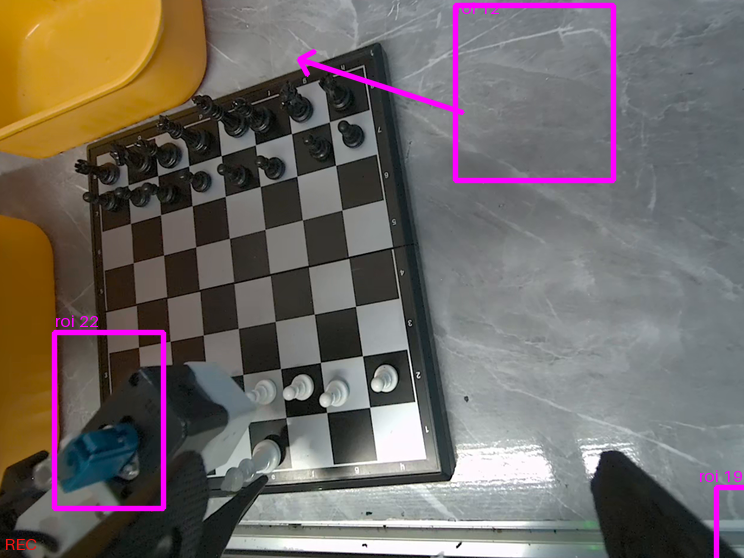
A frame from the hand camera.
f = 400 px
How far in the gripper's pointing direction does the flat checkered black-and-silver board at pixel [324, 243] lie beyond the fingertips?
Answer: 7.8 in
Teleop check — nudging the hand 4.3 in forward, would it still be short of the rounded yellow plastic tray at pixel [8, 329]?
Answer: yes
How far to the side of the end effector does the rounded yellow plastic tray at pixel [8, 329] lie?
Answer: left by 12.3 in
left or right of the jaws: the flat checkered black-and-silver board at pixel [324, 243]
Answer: left
